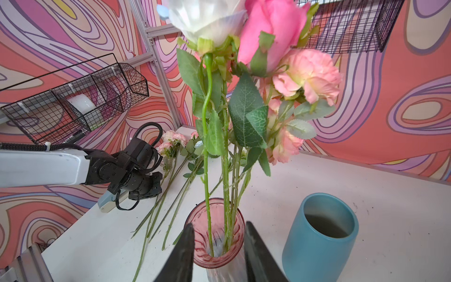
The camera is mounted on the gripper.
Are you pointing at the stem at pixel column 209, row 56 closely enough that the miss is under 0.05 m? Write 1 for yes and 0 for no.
0
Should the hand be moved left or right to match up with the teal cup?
right
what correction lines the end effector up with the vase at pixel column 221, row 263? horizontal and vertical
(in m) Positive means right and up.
0.005, -0.159
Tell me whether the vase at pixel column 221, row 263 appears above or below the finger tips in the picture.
below
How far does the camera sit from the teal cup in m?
0.248
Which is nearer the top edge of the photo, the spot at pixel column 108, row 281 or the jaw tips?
the jaw tips
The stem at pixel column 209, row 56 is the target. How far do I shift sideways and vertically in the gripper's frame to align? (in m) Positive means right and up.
-0.009, 0.088
